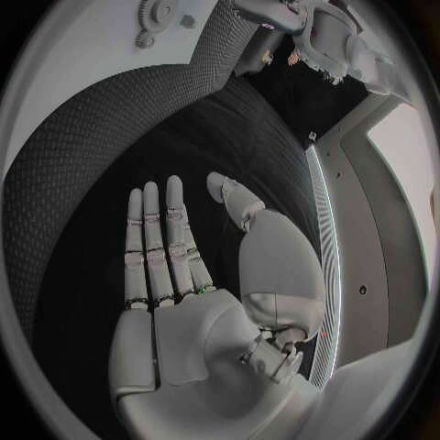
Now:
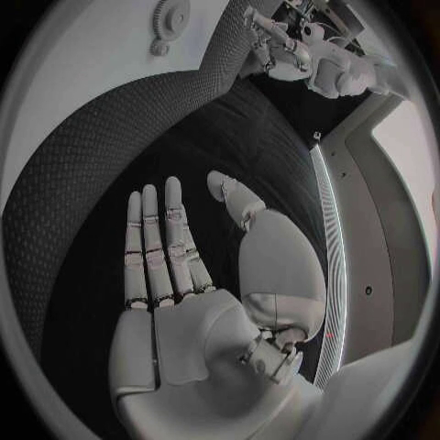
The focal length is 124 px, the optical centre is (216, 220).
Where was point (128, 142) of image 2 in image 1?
[115, 137]
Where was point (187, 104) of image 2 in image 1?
[178, 99]
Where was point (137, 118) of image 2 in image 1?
[123, 112]
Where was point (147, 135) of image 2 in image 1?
[134, 129]
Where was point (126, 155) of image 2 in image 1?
[112, 150]
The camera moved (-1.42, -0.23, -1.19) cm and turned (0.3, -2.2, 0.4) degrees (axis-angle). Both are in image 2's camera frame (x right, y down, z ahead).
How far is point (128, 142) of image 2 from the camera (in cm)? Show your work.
In image 1: (115, 137)
Lens distortion: too large to triangulate
Depth by eye ≈ 17.9 cm
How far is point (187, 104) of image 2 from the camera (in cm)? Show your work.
In image 1: (178, 99)
Lens distortion: too large to triangulate
Depth by eye ≈ 29.4 cm
